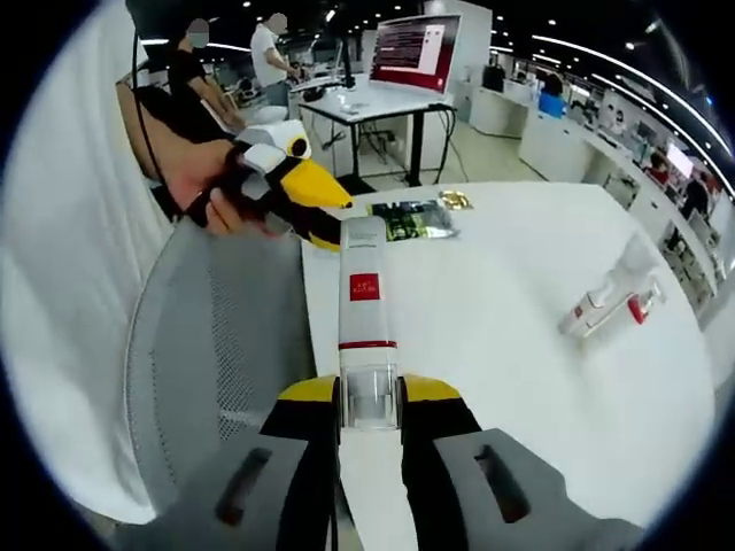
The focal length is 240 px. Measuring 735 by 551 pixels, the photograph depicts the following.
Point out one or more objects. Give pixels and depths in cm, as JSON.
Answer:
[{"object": "red square label", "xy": [363, 293], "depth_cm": 12.1}, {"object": "white table", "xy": [505, 344], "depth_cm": 27.6}, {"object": "small gold packet", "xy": [457, 198], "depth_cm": 48.9}]

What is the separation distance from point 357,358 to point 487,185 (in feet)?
1.91

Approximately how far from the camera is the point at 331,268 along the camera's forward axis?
367 mm

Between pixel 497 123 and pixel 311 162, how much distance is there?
12.662 feet

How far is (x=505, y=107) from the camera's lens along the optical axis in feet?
8.17

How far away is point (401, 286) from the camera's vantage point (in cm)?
34.3

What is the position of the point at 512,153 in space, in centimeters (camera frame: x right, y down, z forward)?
(186.9, -154.2, 250.0)

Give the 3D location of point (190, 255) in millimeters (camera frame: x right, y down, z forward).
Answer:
(-192, -17, 208)

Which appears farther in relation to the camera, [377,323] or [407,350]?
[407,350]

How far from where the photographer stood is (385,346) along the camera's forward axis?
108 mm

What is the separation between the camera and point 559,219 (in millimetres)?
453

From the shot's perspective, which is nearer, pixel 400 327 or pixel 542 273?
pixel 400 327

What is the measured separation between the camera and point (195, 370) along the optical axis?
0.17m

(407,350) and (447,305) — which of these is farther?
(447,305)

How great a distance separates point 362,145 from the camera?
2.29 metres

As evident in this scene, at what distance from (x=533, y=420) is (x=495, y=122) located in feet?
12.61

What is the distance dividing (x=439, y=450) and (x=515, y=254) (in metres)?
0.41

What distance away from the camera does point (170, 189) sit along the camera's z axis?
18.1 centimetres
